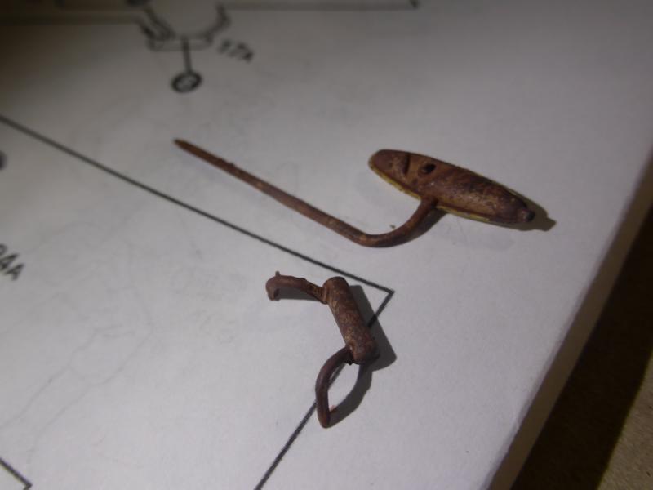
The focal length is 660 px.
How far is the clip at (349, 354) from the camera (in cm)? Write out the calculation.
Edges: (269, 278), (329, 424)
Real size ≈ 2.0 cm
Size in the image = √((329 − 269)² + (424 − 278)²) = 158 px
Distance = focal length × real size ÷ size in the image = 660 × 2.0 ÷ 158 = 8.4 cm
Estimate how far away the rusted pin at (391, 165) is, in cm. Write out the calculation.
Edges: (175, 141), (533, 219)
Real size ≈ 5.8 cm
Size in the image = √((533 − 175)² + (219 − 141)²) = 366 px
Distance = focal length × real size ÷ size in the image = 660 × 5.8 ÷ 366 = 10.5 cm
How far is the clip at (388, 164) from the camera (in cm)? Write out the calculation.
Edges: (176, 139), (534, 216)
Real size ≈ 5.8 cm
Size in the image = √((534 − 176)² + (216 − 139)²) = 366 px
Distance = focal length × real size ÷ size in the image = 660 × 5.8 ÷ 366 = 10.5 cm
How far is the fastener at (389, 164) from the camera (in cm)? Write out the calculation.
Edges: (176, 139), (534, 216)
Real size ≈ 5.8 cm
Size in the image = √((534 − 176)² + (216 − 139)²) = 366 px
Distance = focal length × real size ÷ size in the image = 660 × 5.8 ÷ 366 = 10.5 cm
